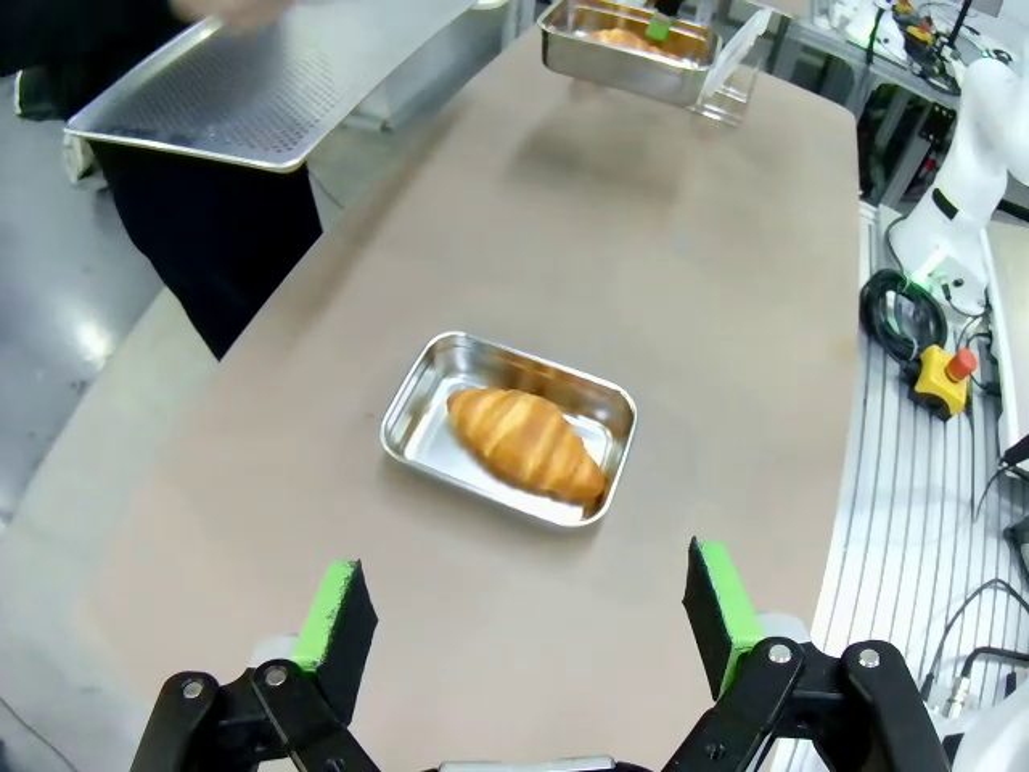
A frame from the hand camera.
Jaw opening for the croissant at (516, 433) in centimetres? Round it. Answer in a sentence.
To fit around the croissant at (516, 433), the fingers should spread 7 centimetres.
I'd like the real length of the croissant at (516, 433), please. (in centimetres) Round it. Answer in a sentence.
The real-world length of the croissant at (516, 433) comes to approximately 13 centimetres.
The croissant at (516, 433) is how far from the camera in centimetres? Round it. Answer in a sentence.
The camera is separated from the croissant at (516, 433) by 46 centimetres.
